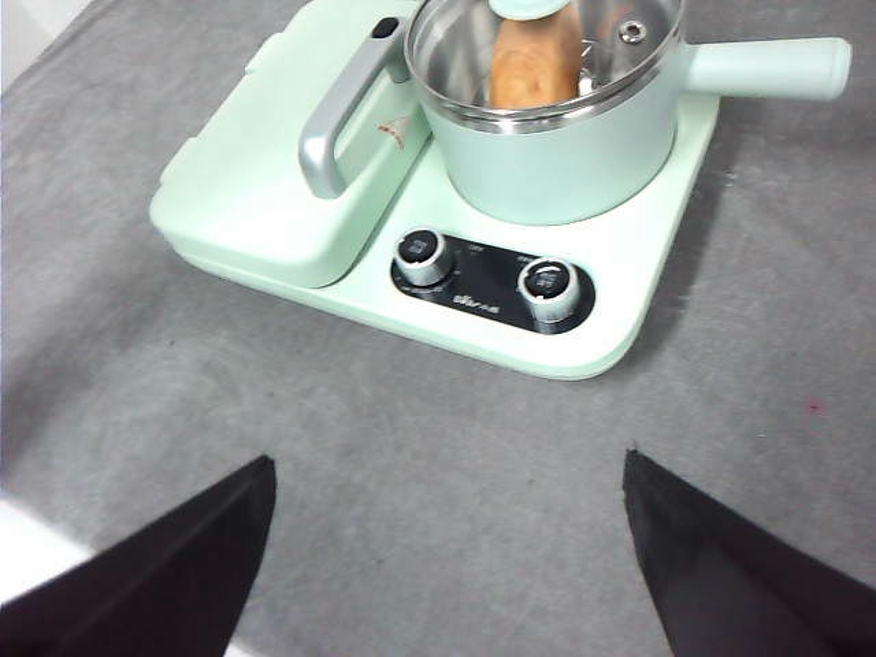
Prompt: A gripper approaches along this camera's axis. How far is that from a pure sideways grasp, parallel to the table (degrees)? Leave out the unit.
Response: 56

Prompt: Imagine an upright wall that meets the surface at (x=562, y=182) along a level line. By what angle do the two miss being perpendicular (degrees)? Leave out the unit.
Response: 89

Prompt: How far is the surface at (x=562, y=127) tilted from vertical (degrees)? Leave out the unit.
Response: 8

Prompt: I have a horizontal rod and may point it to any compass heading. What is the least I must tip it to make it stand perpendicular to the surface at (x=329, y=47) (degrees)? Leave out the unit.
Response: 89

